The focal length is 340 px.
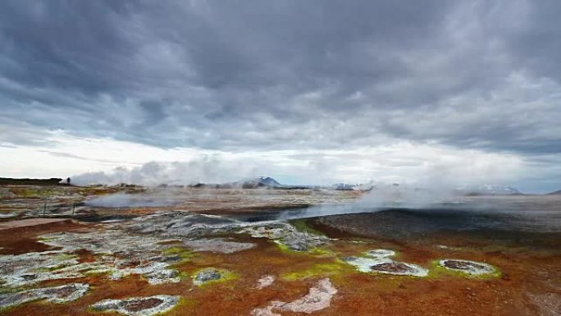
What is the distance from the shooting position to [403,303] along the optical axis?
1648 cm

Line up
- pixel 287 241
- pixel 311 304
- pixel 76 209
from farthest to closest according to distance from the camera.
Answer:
pixel 76 209, pixel 287 241, pixel 311 304

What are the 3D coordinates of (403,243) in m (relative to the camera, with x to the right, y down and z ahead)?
(11.41, 7.89, 31.30)

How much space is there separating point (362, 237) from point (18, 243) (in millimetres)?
34433

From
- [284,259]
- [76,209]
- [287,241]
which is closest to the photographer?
[284,259]

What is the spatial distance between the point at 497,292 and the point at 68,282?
2438 cm

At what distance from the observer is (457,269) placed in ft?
72.4

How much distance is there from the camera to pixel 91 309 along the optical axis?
53.9ft

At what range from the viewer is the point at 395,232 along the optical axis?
36.9 metres

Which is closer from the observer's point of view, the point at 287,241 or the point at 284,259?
the point at 284,259

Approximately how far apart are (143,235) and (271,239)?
50.3 feet

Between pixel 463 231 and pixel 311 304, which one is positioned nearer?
pixel 311 304

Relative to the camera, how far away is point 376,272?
21.6 m

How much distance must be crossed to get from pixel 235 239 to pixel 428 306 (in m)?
21.3

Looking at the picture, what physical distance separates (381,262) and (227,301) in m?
12.1

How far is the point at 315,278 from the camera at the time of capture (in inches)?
803

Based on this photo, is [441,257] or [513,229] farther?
[513,229]

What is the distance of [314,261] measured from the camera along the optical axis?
2469 centimetres

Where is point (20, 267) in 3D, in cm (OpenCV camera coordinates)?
(-1881, 788, 2445)

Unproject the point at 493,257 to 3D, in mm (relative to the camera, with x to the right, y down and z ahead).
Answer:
(15942, 7433, 25359)

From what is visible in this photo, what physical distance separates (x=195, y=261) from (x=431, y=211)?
44.0m

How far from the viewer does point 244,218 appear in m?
49.9

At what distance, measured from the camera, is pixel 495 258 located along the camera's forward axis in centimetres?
2508
